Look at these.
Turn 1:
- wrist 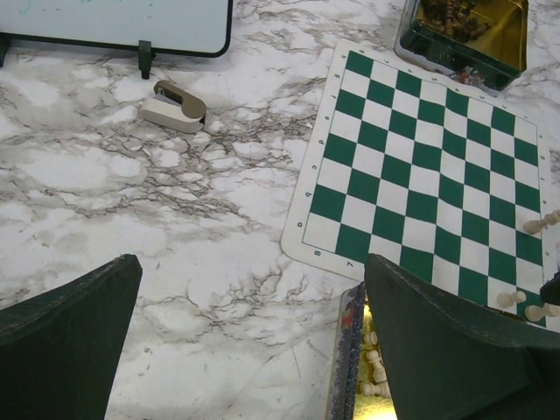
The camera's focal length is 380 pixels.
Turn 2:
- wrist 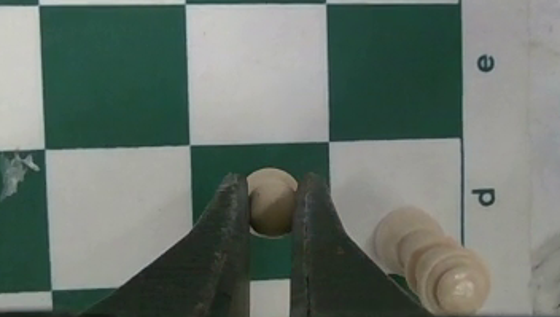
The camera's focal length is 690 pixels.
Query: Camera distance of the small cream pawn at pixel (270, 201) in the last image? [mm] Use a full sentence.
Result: Seen from the camera, the small cream pawn at pixel (270, 201) in the last image lies at a depth of 141 millimeters.
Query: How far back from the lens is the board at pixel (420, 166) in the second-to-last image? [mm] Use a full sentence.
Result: Along the camera's viewing axis, the board at pixel (420, 166) in the second-to-last image is 475 millimeters out.
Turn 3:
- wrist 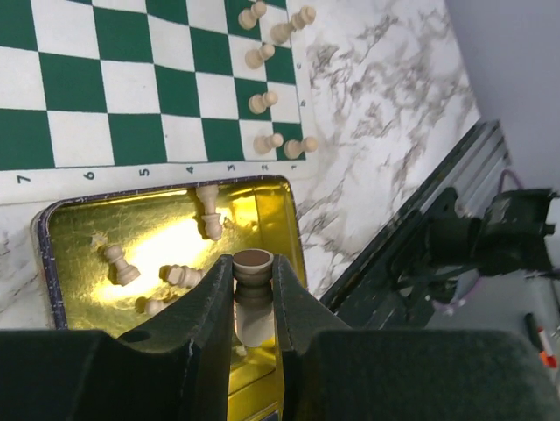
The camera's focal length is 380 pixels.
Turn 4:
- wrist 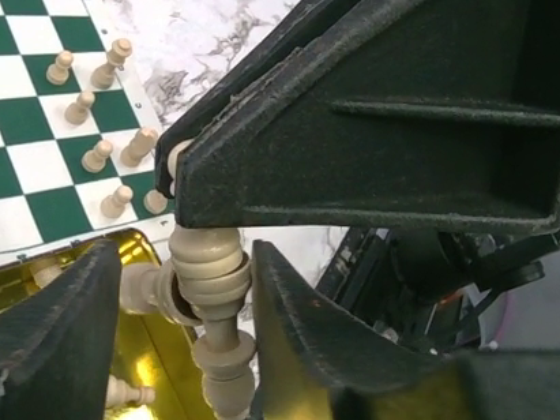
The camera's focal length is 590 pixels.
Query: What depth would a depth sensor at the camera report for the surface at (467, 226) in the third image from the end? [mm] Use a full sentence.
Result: Seen from the camera, the surface at (467, 226) in the third image from the end lies at a depth of 192 millimeters.
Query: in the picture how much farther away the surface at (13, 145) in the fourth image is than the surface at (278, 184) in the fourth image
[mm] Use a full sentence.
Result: The camera's distance to the surface at (13, 145) in the fourth image is greater than its distance to the surface at (278, 184) in the fourth image by 263 millimeters.
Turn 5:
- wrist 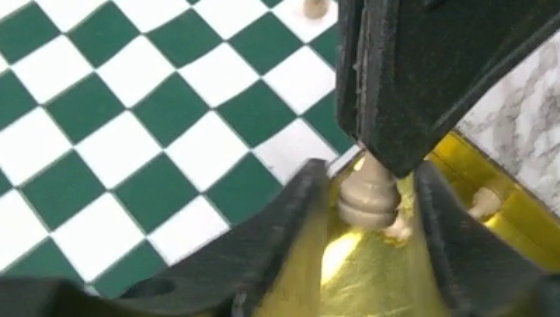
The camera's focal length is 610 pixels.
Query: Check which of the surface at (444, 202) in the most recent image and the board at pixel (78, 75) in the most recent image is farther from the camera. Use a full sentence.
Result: Comparing the board at pixel (78, 75) in the most recent image and the surface at (444, 202) in the most recent image, the more distant object is the board at pixel (78, 75) in the most recent image.
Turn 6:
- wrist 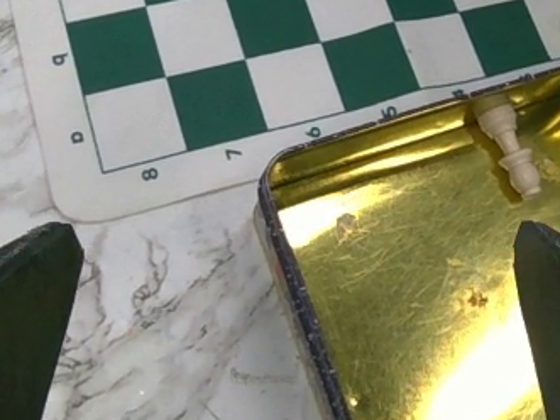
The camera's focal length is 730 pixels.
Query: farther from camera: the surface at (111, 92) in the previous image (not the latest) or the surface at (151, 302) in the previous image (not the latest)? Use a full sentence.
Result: Measured from the camera, the farther of the surface at (111, 92) in the previous image (not the latest) and the surface at (151, 302) in the previous image (not the latest) is the surface at (111, 92) in the previous image (not the latest).
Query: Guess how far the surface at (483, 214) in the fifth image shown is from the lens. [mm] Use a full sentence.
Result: From the look of it, the surface at (483, 214) in the fifth image shown is 330 millimeters from the camera.
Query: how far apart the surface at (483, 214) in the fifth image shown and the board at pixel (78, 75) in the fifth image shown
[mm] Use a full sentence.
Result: distance from the surface at (483, 214) in the fifth image shown to the board at pixel (78, 75) in the fifth image shown is roughly 262 millimeters
